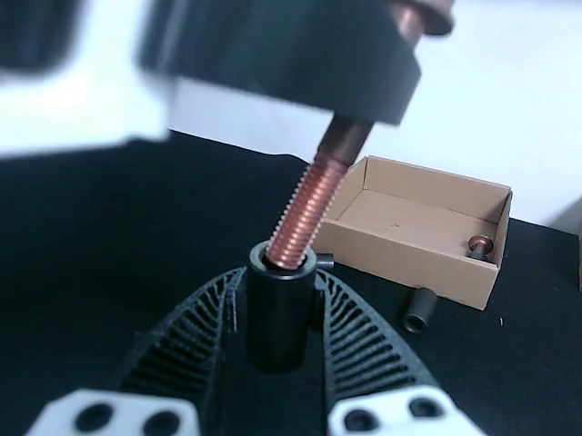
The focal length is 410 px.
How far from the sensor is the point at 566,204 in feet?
1.195

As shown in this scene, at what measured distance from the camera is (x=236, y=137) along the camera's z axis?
1.479 feet

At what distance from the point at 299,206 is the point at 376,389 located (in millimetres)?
51

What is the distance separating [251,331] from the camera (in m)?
0.123

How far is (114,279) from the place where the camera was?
25.7 centimetres

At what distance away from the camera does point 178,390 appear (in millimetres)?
81

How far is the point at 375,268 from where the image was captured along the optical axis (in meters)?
0.267

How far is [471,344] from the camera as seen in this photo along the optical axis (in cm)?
21.9

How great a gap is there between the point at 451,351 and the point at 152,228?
217 millimetres

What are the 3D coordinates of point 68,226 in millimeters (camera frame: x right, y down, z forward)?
(-161, 10, 308)

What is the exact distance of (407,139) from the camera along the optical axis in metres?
0.391

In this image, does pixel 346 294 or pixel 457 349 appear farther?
pixel 457 349

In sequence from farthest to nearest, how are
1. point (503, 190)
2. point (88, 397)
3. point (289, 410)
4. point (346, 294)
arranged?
point (503, 190)
point (289, 410)
point (346, 294)
point (88, 397)

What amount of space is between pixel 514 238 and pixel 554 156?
10.1 cm

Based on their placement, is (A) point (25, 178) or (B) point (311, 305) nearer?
(B) point (311, 305)

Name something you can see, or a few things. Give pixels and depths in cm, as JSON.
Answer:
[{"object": "black sleeve", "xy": [278, 312], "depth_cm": 11.6}]

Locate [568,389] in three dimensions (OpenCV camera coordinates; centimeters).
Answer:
(13.4, 8.4, 19.6)

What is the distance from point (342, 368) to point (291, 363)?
42 mm
